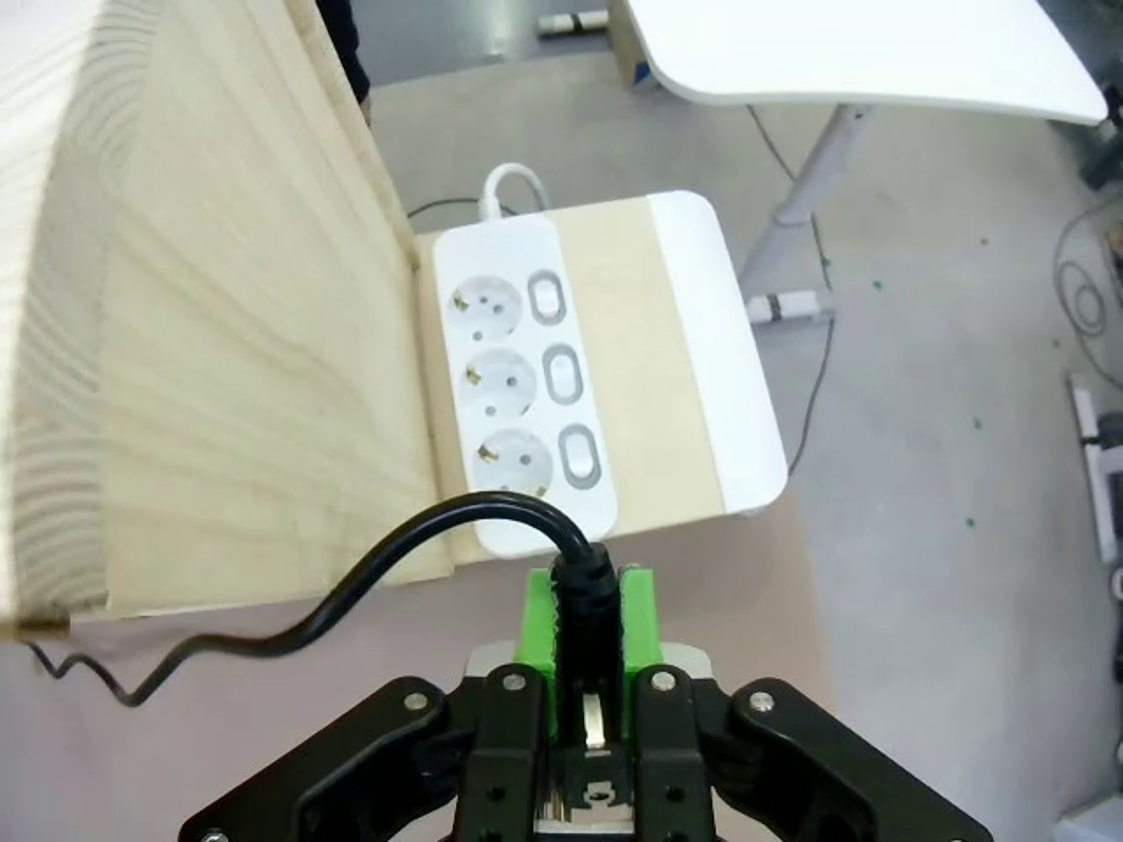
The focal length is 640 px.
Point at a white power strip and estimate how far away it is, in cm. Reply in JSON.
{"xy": [532, 439], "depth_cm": 30.2}
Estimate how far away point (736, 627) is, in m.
0.37
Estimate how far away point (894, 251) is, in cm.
142.1
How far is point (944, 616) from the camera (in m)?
1.23
